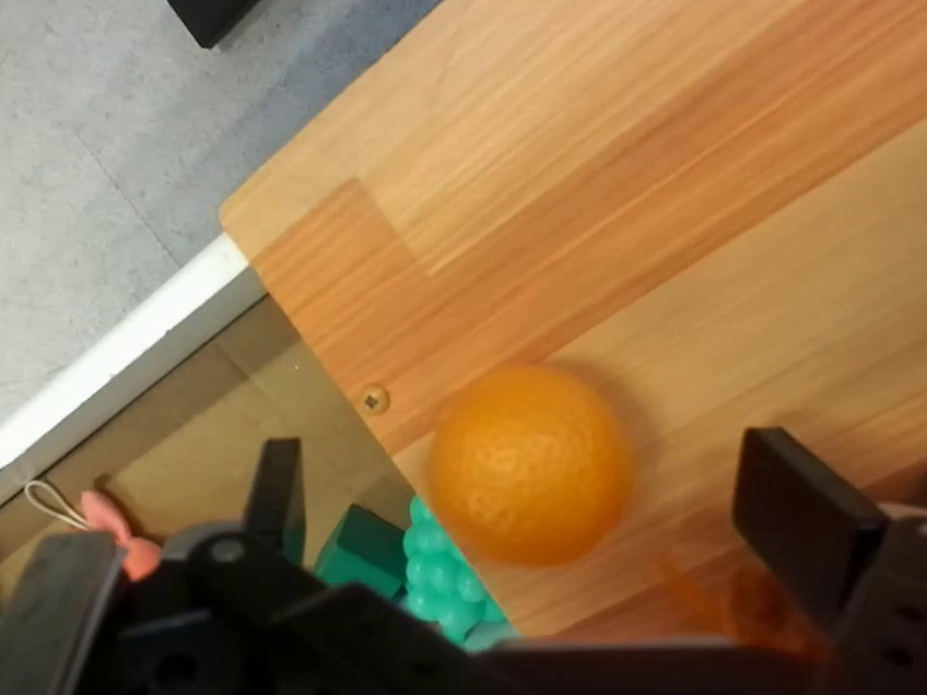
* **width across the plastic orange at (530, 466):** 4.2 cm
* **the plastic orange at (530, 466) camera distance:** 15.3 cm
